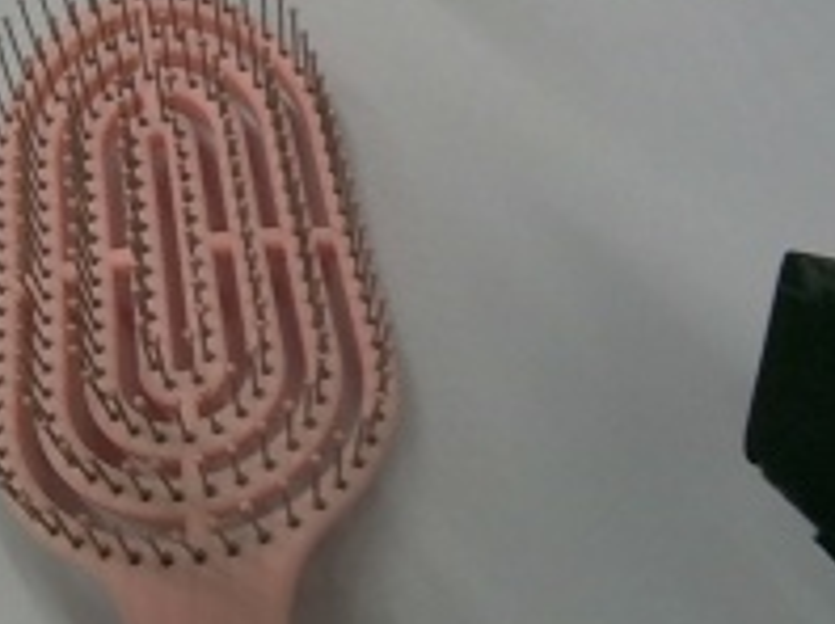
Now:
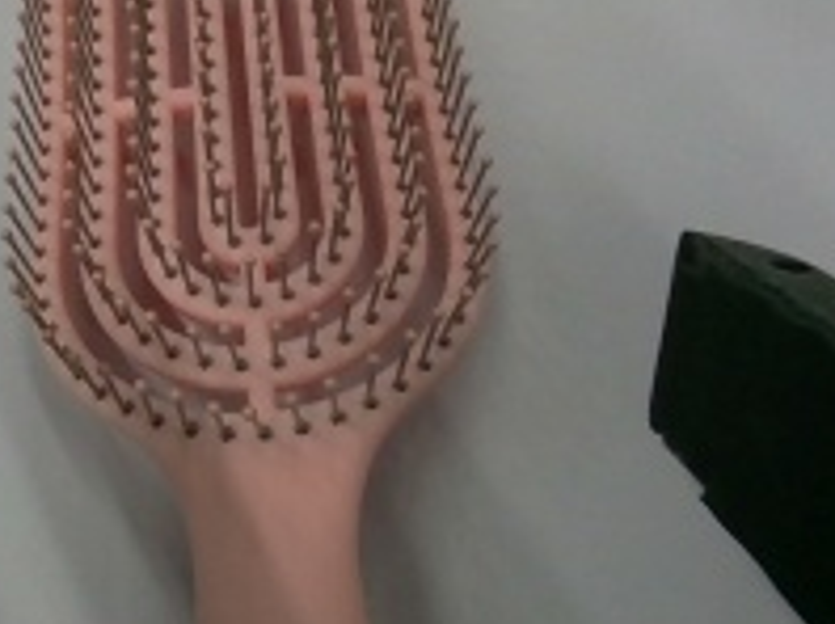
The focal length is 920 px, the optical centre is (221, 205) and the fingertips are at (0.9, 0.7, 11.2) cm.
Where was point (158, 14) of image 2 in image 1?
[97, 184]
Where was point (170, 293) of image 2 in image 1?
[114, 434]
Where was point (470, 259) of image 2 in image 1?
[380, 385]
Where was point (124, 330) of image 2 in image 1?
[73, 472]
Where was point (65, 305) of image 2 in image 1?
[21, 452]
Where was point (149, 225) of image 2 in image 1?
[92, 376]
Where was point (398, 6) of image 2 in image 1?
[308, 163]
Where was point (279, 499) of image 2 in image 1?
[215, 618]
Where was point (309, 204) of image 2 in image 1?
[235, 346]
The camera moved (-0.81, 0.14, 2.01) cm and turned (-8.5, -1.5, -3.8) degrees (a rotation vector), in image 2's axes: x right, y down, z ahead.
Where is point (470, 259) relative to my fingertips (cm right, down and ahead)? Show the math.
Same point in image 1: (380, 385)
Lens distortion: small
Corrected for the turn = (380, 385) rotated by (8.5, 1.5, 3.8) degrees = (394, 258)
Disparity in x = 394 - 470 = -76 px
Pixels from centre = 394 - 221 = 173 px
Depth = (focal length · move right - pixels from centre · move ahead) / disparity = (920 · (-0.81) - 173 · 2.01) / (-76) = (-745.2 - 347.73) / (-76) = -1092.93 / (-76) = 14.4 cm
Right of the camera = (x - centre x) · depth / focal length = (470 - 221) · 14.4 / 920 = 3.9 cm
Down from the camera = (y - centre y) · depth / focal length = (259 - 205) · 14.4 / 920 = 0.8 cm
From the fingertips = (right, down, depth) - fingertips = (3.9, 0.8, 14.4) - (0.9, 0.7, 11.2) = (3.0, 0.1, 3.2) cm
Between the fingers? no
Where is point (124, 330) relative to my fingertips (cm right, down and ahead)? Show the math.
Same point in image 1: (73, 472)
Lens distortion: small
Corrected for the turn = (73, 472) rotated by (8.5, 1.5, 3.8) degrees = (89, 319)
Disparity in x = 89 - 124 = -35 px
Pixels from centre = 89 - 221 = -132 px
Depth = (focal length · move right - pixels from centre · move ahead) / disparity = (920 · (-0.81) - (-132) · 2.01) / (-35) = (-745.2 - (-265.32)) / (-35) = -479.88 / (-35) = 13.7 cm
Right of the camera = (x - centre x) · depth / focal length = (124 - 221) · 13.7 / 920 = -1.4 cm
Down from the camera = (y - centre y) · depth / focal length = (330 - 205) · 13.7 / 920 = 1.9 cm
From the fingertips = (right, down, depth) - fingertips = (-1.4, 1.9, 13.7) - (0.9, 0.7, 11.2) = (-2.3, 1.2, 2.5) cm
Between the fingers? no
